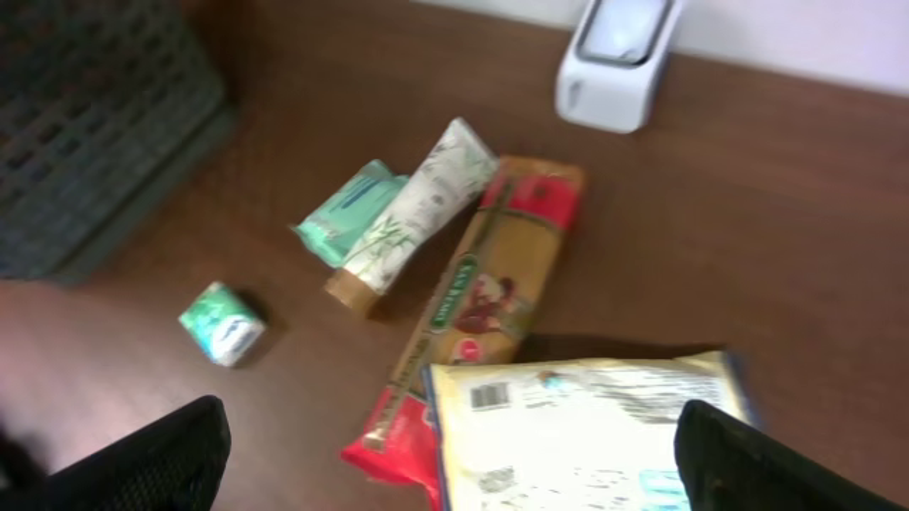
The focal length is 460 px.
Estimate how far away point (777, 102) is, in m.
0.452
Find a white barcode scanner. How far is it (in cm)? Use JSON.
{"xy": [614, 61], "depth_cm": 44.1}
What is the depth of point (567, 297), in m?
0.403
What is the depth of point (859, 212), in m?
0.379
